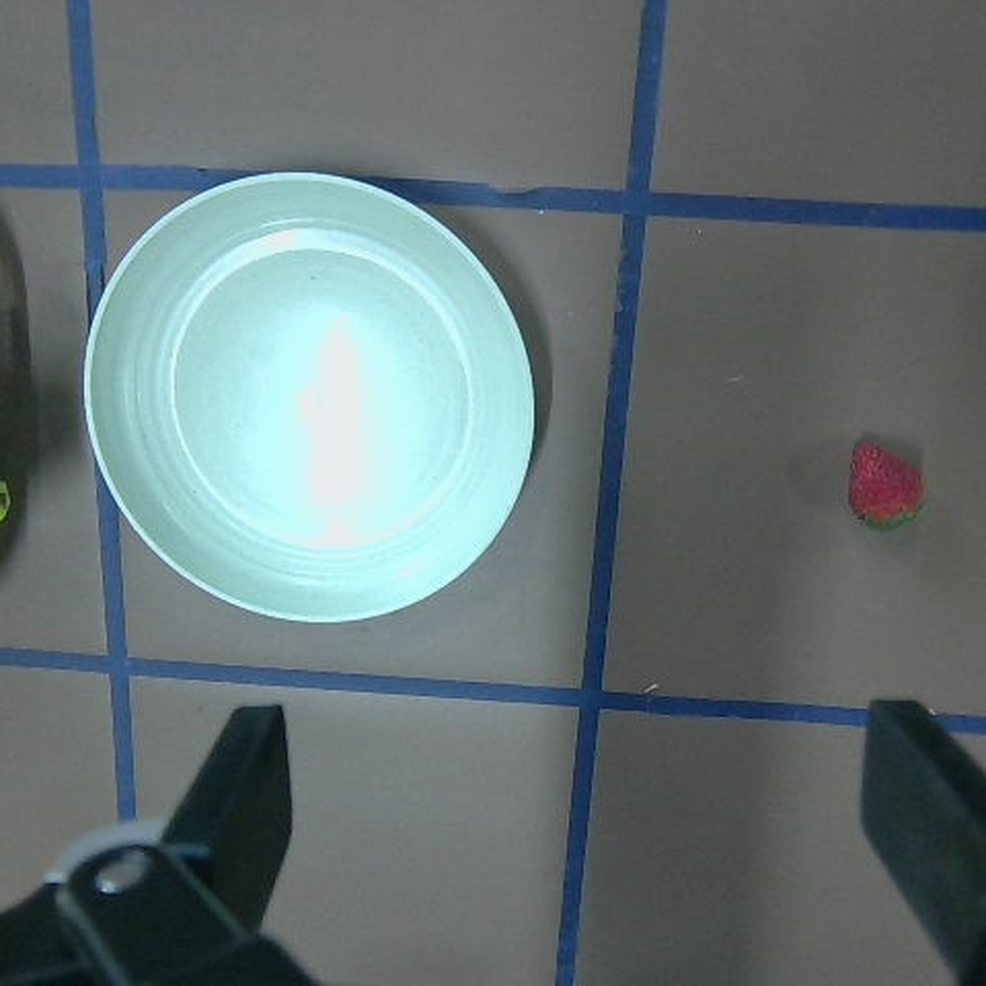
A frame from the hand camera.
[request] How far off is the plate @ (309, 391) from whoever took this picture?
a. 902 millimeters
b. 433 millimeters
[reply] b.
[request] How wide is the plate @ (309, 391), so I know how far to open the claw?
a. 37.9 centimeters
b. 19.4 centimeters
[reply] b.
